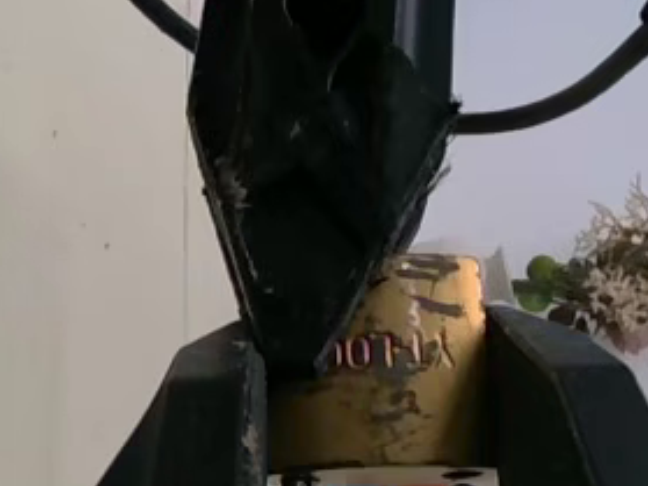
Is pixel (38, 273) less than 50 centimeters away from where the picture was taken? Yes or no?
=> yes
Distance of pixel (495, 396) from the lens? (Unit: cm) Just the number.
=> 9.5
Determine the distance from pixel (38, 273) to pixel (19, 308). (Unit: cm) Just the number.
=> 1.9
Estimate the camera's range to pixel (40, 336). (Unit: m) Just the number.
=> 0.280
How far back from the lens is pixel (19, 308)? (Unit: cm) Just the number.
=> 27.1
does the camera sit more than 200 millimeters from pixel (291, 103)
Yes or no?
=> no
